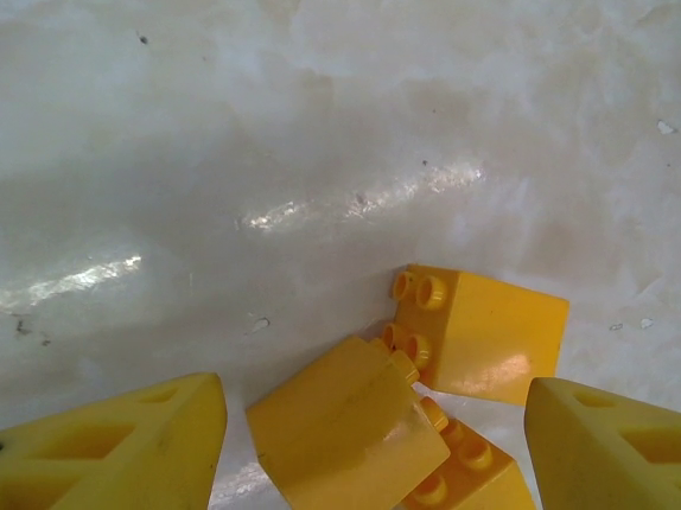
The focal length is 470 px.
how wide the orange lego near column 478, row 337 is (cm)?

3 centimetres

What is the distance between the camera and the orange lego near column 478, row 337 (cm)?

12 centimetres

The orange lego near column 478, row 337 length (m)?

0.05 metres

